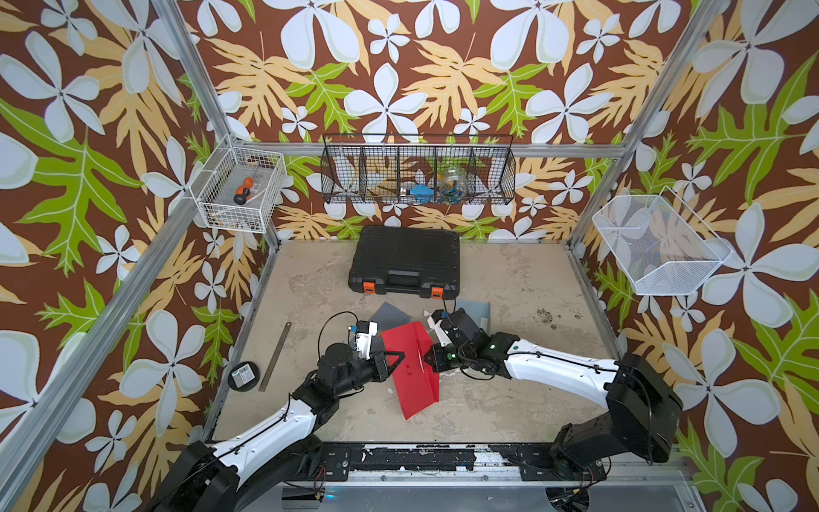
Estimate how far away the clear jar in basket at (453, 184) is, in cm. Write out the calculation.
Actual size ≈ 11.9 cm
Endpoints: (453, 165), (453, 204)
Size in pixels = 204 - 165 = 39 px
Focal length ≈ 310 px
Distance from the camera = focal length · actual size / size in pixels = 310 · 11.9 / 39 = 94.6 cm
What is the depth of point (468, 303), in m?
1.052
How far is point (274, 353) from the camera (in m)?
0.942
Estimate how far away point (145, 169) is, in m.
0.648
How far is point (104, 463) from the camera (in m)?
0.552
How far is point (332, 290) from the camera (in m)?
1.089
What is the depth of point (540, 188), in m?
1.083
